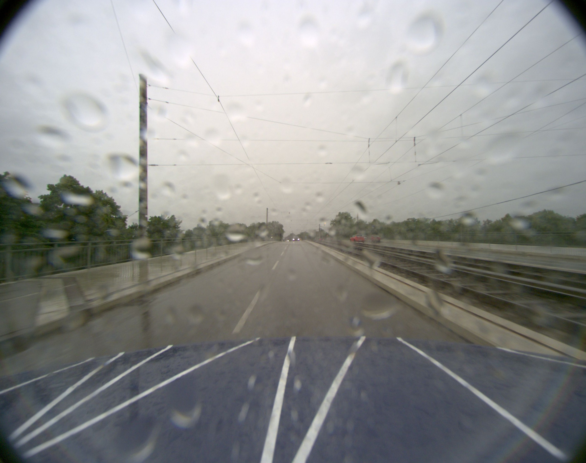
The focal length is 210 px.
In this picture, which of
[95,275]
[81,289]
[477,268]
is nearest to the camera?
[81,289]

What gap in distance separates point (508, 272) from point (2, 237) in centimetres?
3777

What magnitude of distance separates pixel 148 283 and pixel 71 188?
125 ft

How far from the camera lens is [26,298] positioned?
519 centimetres

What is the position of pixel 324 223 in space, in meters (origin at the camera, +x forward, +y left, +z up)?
(69.90, -10.17, 3.54)

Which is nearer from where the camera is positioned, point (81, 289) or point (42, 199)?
point (81, 289)

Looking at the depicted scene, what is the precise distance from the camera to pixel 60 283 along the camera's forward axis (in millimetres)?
6756

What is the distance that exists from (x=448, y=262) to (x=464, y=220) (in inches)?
3447

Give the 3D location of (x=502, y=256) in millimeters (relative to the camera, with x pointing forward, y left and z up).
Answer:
(16085, -16322, -1752)

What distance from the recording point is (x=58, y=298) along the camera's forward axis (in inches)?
206

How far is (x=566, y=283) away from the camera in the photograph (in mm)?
6218

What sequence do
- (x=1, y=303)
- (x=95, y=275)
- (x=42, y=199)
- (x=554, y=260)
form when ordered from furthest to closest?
(x=42, y=199), (x=554, y=260), (x=95, y=275), (x=1, y=303)

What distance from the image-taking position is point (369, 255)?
14067mm

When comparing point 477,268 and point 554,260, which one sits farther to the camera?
point 554,260

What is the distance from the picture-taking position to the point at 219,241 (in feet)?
79.8

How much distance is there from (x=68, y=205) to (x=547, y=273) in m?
46.9

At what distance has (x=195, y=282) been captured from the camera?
766 centimetres

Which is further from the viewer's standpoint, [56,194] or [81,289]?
[56,194]

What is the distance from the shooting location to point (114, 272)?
8.69m

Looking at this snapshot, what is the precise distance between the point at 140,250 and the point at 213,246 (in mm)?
10674

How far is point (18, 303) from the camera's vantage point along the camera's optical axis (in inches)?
194

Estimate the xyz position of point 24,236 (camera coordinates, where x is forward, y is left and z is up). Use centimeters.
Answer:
(2211, 2897, -27)

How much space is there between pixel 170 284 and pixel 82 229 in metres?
35.0
